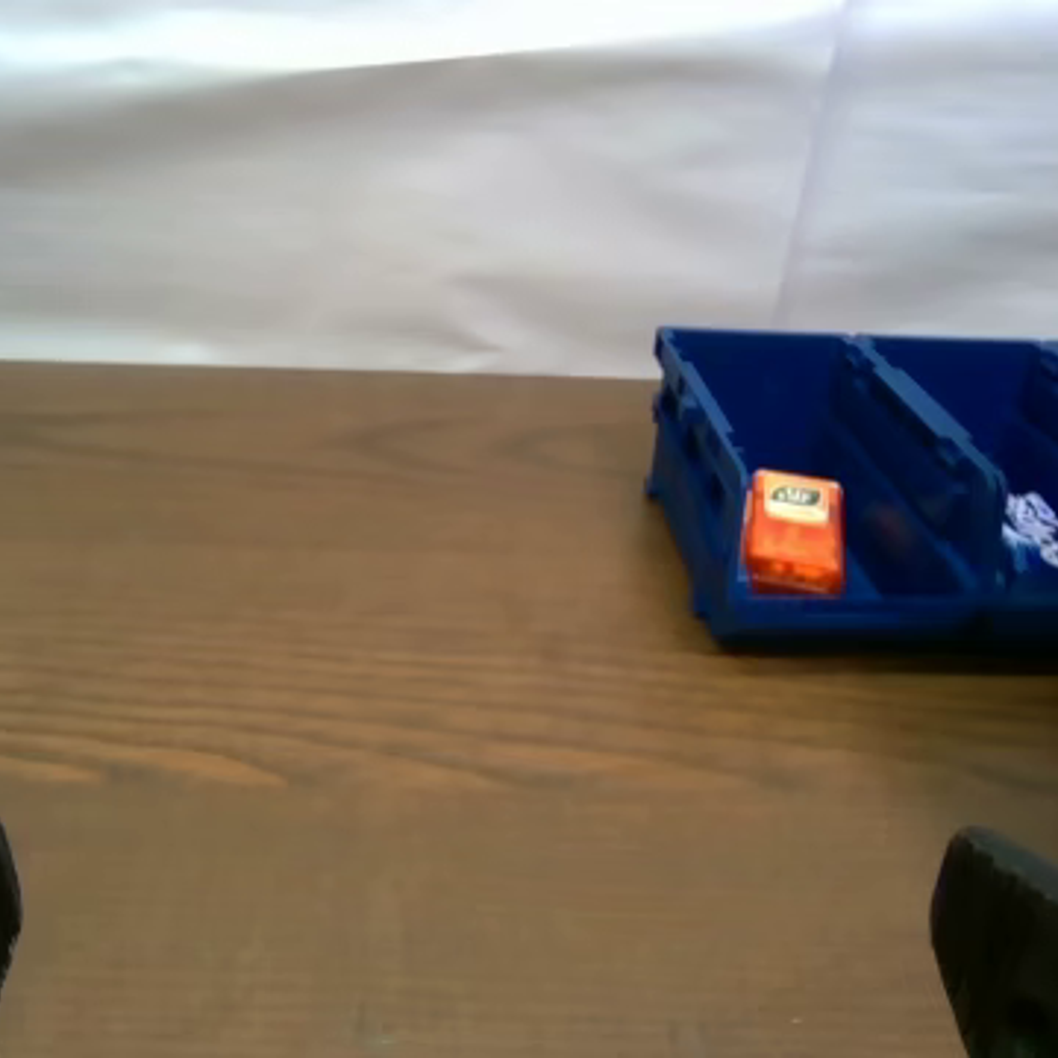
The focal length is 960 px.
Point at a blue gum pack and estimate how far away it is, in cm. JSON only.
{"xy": [1044, 530], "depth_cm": 41.6}
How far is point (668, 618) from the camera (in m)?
0.41
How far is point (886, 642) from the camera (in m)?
0.39
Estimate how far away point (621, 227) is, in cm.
56.6
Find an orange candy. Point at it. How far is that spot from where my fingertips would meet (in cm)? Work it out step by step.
Where the fingertips would meet: at (457, 884), depth ≈ 9.6 cm
Orange candy: at (794, 530), depth ≈ 38.7 cm
Ahead = object depth − fingertip depth = 38.7 − 9.6 = 29.1 cm
Right of the fingertips ≈ 13.8 cm
Down from the fingertips ≈ -3.6 cm
Distance = √(ahead² + right² + down²) = √(29.1² + 13.8² + (-3.6)²) = 32.4 cm
